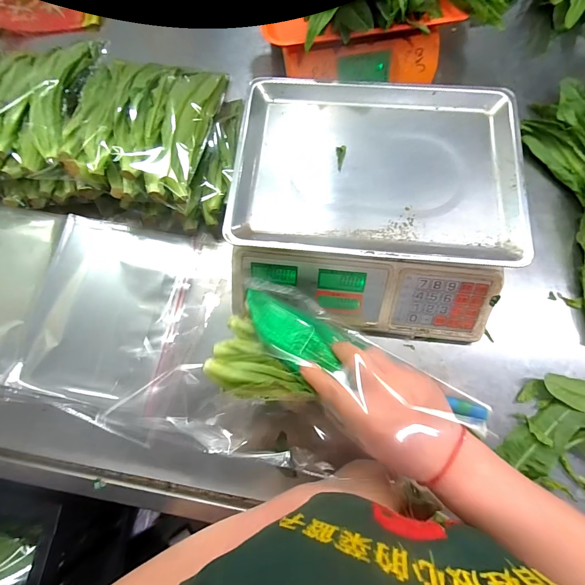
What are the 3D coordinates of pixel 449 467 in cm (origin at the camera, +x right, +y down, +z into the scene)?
(12.3, 13.6, 25.5)

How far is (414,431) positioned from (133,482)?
33.6 cm

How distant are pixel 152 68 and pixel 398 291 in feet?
1.48

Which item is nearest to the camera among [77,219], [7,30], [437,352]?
[437,352]

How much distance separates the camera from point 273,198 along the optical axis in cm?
39.6

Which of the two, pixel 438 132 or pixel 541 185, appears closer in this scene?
pixel 438 132

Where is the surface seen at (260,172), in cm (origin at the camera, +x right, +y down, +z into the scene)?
(-4.0, -14.8, 40.3)

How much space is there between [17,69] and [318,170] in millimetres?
435

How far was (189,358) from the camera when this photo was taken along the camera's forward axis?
43.9cm

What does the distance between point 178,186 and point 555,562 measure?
0.49 meters

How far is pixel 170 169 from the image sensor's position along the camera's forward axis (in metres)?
0.41

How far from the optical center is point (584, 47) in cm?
58.2

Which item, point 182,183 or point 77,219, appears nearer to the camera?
point 182,183

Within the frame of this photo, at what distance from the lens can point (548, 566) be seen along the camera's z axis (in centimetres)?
22.1

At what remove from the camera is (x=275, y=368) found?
31.0 centimetres

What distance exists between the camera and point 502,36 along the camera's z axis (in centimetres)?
59.0

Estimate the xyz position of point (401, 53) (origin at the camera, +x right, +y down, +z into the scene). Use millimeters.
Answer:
(164, -359, 490)

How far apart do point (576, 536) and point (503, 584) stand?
8.4 cm

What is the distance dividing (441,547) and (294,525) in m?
0.10

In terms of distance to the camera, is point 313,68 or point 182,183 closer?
point 182,183

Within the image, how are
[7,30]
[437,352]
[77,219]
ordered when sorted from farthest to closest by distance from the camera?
[7,30], [77,219], [437,352]

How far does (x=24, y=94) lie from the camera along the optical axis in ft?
1.37

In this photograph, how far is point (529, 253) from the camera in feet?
1.16
